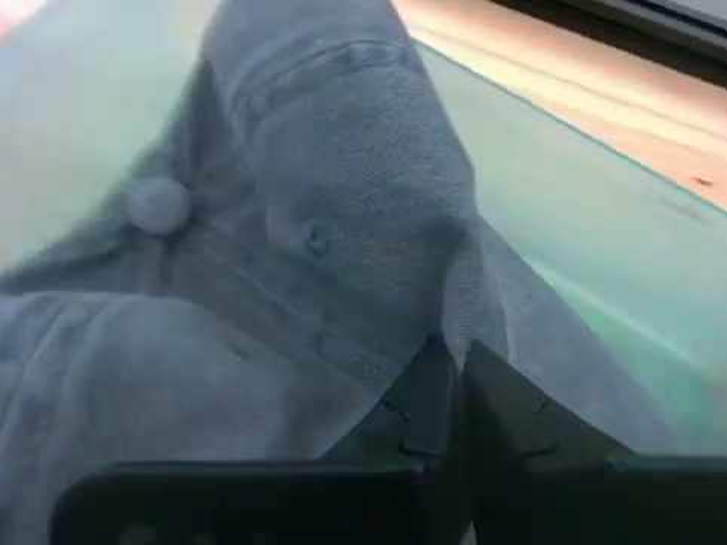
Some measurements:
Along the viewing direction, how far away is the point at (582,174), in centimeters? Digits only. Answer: 21.5
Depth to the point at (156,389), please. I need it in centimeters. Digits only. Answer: 13.3
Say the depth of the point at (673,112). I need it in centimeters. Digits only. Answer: 23.2
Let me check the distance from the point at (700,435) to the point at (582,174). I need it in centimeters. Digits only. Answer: 11.8
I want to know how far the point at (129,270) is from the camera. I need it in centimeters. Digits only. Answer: 16.3
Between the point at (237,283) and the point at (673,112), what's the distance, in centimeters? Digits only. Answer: 22.6
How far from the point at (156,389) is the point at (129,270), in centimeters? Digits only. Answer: 4.8
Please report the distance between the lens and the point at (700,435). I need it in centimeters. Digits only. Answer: 17.3
